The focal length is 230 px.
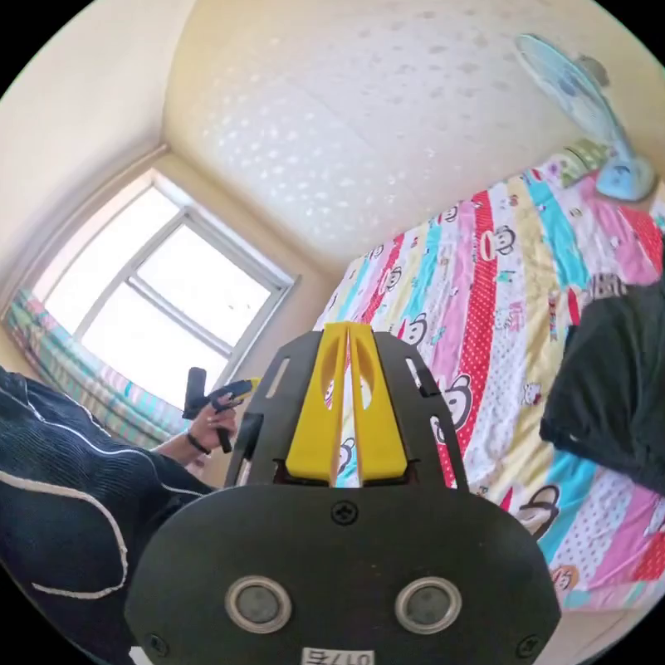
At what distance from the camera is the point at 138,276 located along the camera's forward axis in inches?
49.20

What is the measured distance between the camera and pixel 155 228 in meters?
1.28

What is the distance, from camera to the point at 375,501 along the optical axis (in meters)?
0.04

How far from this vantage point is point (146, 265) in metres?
1.28

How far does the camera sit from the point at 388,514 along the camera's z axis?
42mm

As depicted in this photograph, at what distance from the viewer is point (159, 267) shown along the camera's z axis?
1.37m

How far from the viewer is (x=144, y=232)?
1.26 m

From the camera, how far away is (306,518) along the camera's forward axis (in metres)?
0.04
